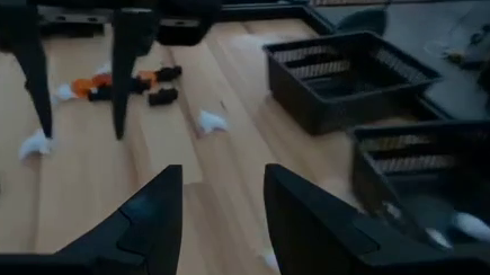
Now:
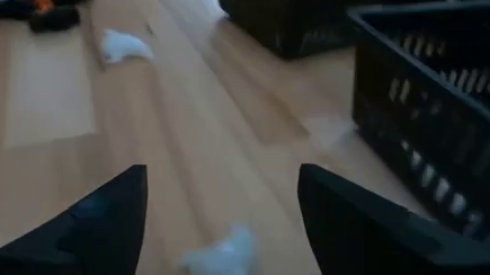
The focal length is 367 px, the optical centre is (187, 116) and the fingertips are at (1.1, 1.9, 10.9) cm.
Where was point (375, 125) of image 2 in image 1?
[359, 185]
